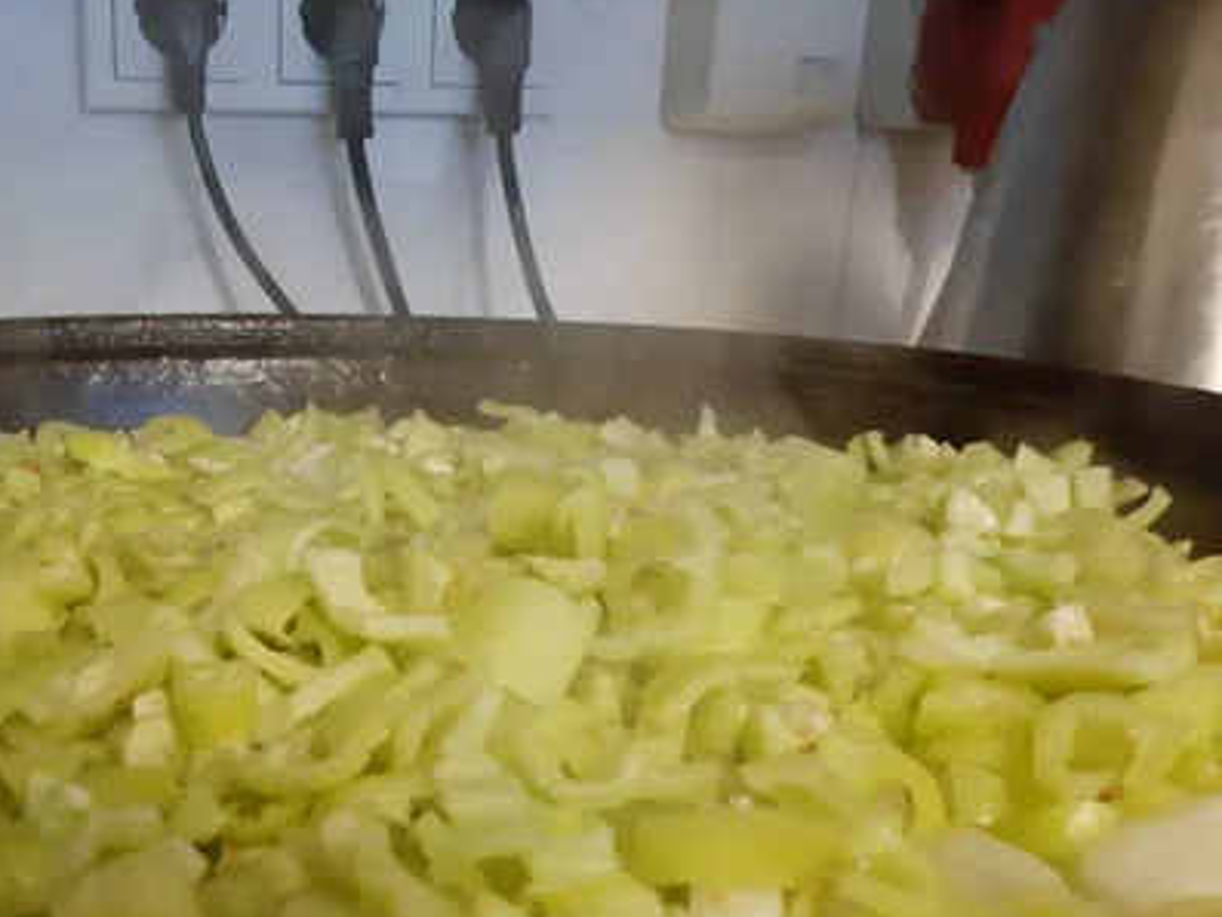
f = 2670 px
camera depth of the black power cable @ <521, 229> (millimetres): 1213
sensor-to-point at <1112, 810> distance (millimetres): 817
estimated 3D distance, the point at <16, 770> to the black power cable @ <521, 229> (millimetres): 499
